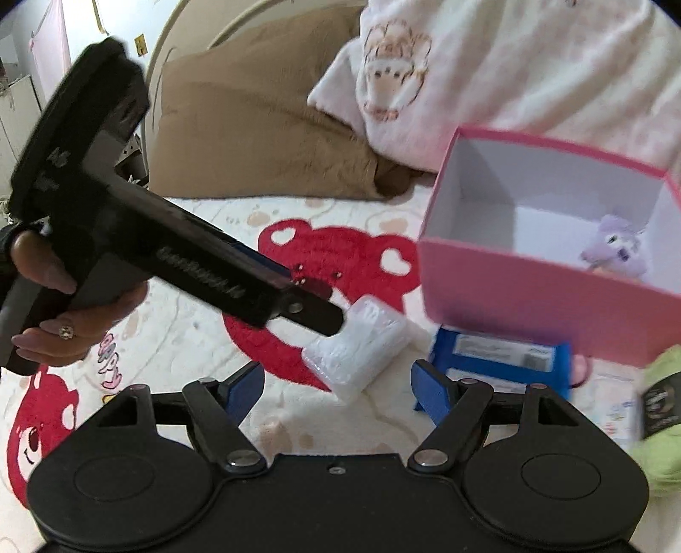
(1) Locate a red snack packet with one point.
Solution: not in the image
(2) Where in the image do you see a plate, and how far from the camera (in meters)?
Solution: not in view
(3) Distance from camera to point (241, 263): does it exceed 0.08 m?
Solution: yes
